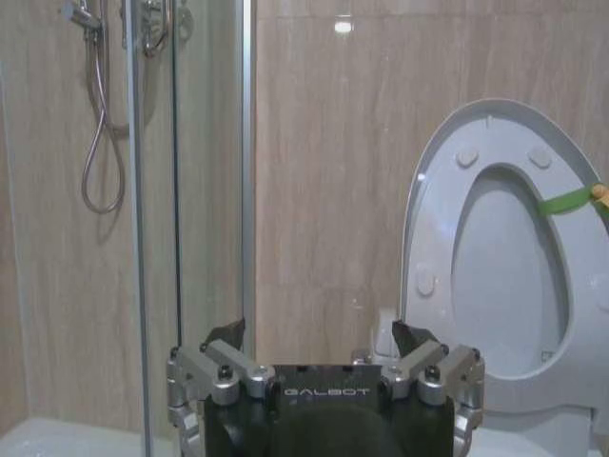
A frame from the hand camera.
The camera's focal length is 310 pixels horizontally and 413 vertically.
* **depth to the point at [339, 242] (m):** 0.97
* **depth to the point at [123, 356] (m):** 1.08
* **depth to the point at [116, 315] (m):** 1.07
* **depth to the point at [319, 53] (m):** 0.93
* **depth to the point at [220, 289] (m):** 0.84
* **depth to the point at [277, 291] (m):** 1.02
